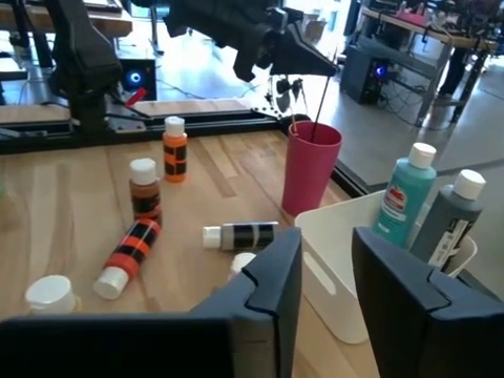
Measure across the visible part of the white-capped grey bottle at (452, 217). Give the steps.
Physical size ≈ 4.6 cm
Edges: (432, 207), (471, 227)
Size in pixels = √((471 − 432)² + (227 − 207)²) = 44 px
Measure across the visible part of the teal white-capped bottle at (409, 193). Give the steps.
Physical size ≈ 4.7 cm
Edges: (389, 184), (424, 200)
Size in pixels = √((424 − 389)² + (200 − 184)²) = 38 px
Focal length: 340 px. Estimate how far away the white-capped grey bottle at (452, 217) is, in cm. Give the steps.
Depth = focal length × physical size ÷ size in pixels = 340 × 4.6 ÷ 44 = 35.5 cm
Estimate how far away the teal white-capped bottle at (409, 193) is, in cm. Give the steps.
Depth = focal length × physical size ÷ size in pixels = 340 × 4.7 ÷ 38 = 42.1 cm
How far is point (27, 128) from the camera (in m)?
0.56
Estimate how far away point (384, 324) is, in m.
0.08
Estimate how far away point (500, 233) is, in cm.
208.0
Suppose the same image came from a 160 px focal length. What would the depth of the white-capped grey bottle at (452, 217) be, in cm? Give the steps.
Depth = focal length × physical size ÷ size in pixels = 160 × 4.6 ÷ 44 = 16.7 cm
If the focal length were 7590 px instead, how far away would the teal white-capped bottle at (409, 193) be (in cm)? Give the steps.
Depth = focal length × physical size ÷ size in pixels = 7590 × 4.7 ÷ 38 = 938.8 cm
